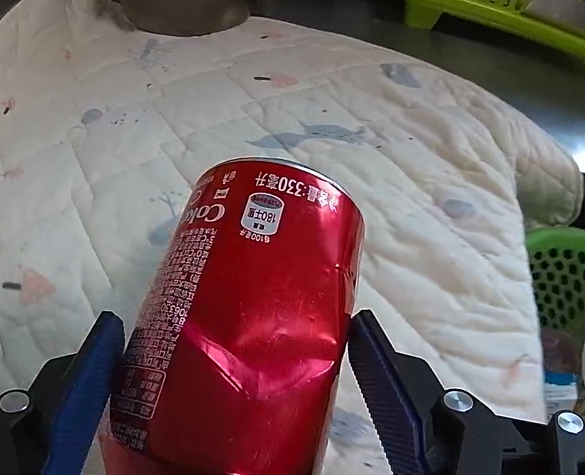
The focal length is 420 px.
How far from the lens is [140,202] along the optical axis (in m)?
0.265

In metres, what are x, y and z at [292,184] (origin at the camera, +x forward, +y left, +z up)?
(0.123, 0.000, 0.016)

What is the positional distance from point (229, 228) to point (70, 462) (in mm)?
71

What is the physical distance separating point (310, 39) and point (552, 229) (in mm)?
326

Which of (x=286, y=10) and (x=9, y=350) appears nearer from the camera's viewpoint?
(x=9, y=350)

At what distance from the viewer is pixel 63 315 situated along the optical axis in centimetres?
21.1

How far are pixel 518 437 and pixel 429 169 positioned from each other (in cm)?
25.4

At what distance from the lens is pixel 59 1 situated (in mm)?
389

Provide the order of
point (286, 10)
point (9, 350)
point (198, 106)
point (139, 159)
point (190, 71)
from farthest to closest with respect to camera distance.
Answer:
point (286, 10), point (190, 71), point (198, 106), point (139, 159), point (9, 350)

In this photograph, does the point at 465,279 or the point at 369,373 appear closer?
the point at 369,373

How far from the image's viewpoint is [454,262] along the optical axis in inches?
9.98

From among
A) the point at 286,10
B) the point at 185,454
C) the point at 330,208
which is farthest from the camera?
the point at 286,10

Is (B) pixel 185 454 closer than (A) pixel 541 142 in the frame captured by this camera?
Yes

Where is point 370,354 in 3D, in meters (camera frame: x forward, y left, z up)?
(0.102, -0.020, -0.030)

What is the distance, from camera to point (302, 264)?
0.360 feet

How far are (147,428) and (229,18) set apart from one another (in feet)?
1.405

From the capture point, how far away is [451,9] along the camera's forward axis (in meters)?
0.441

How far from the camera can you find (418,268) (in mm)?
250

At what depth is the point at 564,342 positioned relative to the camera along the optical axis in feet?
1.465

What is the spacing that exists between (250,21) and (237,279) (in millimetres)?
419

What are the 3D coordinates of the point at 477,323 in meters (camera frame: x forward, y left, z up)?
(0.232, -0.112, -0.052)

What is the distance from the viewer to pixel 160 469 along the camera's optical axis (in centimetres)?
7.8

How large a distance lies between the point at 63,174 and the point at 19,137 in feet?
0.253
